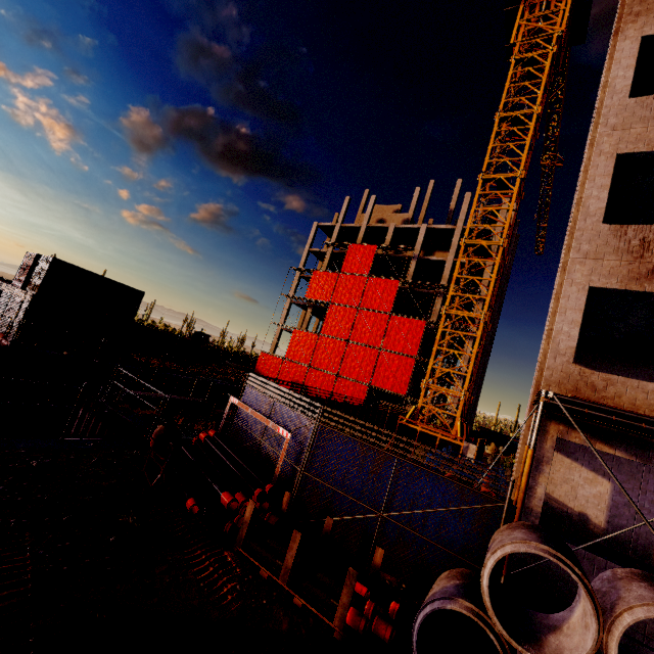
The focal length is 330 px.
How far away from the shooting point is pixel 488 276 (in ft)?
109

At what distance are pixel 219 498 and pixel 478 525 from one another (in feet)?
18.0

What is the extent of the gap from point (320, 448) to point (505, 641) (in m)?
4.30

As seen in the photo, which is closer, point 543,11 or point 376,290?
point 543,11

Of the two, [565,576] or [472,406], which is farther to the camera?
[472,406]

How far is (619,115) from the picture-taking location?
9.36 meters

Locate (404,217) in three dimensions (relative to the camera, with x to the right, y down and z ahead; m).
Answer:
(10.64, -15.15, 45.09)

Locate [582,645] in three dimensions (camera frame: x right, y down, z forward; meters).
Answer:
(2.91, 3.62, 3.71)

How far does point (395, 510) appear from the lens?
631 centimetres

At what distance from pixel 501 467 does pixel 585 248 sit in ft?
31.7

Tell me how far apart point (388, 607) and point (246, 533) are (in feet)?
8.60

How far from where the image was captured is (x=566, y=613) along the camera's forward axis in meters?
4.50

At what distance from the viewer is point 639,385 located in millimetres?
7551

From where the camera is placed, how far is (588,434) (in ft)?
25.4

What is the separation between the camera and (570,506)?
13500 millimetres

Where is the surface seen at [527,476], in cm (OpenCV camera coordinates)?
(336, 251, 548)

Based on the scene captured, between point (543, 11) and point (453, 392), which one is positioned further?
point (543, 11)

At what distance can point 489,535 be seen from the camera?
5.50m

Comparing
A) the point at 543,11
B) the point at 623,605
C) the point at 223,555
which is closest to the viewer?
the point at 623,605

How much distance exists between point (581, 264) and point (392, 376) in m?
25.3

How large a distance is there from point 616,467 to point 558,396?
11683mm

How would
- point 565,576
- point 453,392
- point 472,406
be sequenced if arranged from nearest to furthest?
point 565,576 < point 453,392 < point 472,406

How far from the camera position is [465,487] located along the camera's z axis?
5.86 meters
